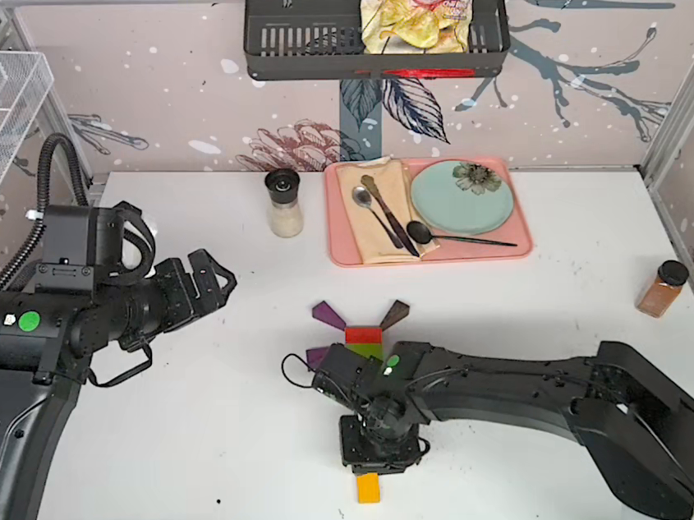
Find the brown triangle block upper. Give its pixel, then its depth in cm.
(399, 310), 99.3 cm
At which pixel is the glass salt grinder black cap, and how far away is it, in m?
(287, 221), 1.091 m
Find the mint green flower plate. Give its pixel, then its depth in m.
(444, 196), 1.166 m
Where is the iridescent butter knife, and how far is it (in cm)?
(409, 245), 110.3 cm
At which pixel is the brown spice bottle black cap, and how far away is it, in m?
(656, 300), 0.976 m
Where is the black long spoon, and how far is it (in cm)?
(418, 231), 110.8 cm
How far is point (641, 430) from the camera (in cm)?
50.9
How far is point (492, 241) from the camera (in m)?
1.125
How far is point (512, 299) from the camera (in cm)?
101.7
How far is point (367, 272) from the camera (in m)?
1.079
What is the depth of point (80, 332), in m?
0.452
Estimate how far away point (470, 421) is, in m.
0.586
